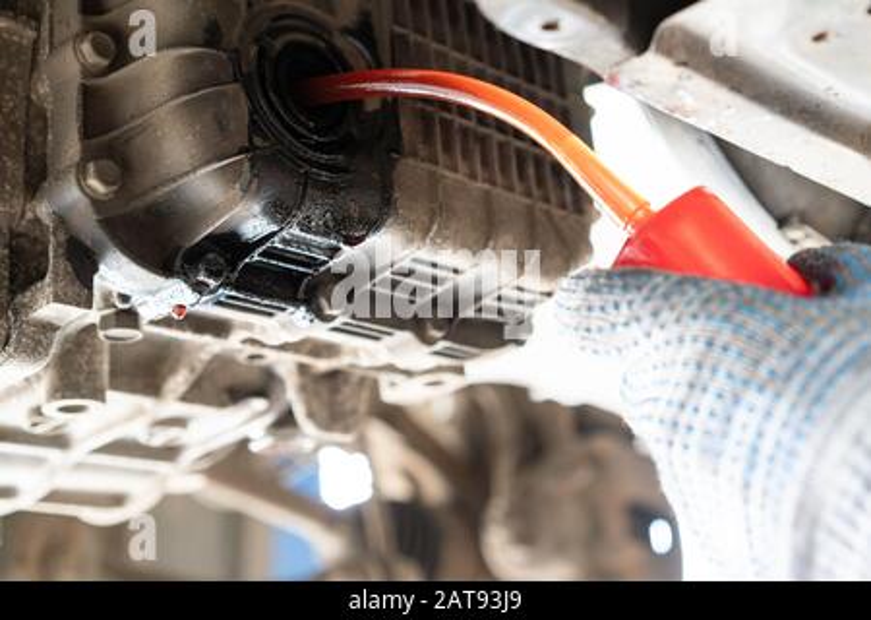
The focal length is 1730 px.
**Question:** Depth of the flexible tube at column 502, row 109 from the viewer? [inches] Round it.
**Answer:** About 28 inches

